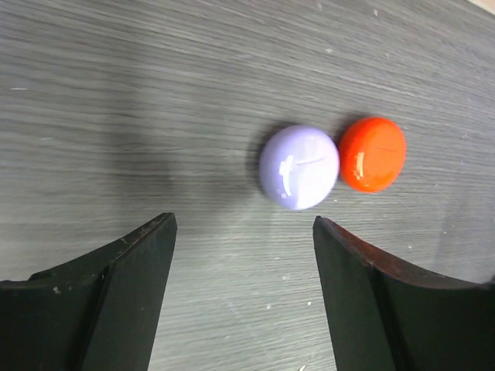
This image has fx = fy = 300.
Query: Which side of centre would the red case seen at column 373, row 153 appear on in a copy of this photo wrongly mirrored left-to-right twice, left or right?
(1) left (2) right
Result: (2)
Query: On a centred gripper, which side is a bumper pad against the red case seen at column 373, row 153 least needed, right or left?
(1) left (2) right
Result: (1)
